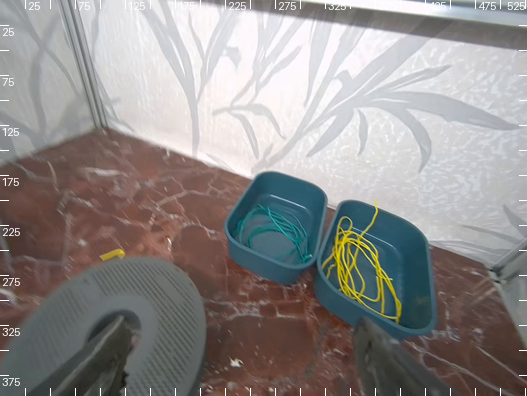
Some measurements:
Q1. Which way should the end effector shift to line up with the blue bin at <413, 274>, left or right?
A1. Right.

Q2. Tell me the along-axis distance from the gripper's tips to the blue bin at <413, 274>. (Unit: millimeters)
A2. 232 mm.

